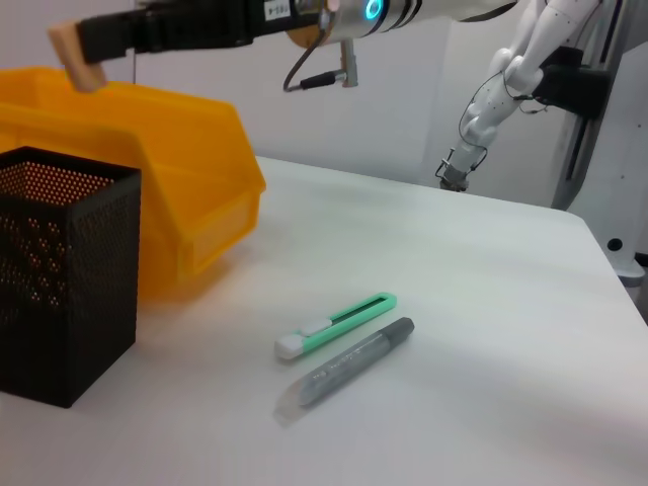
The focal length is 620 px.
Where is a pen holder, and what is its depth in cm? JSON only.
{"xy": [56, 274], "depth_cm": 28.7}
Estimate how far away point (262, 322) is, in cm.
41.8
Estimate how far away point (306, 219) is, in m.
0.619
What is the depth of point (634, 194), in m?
1.944
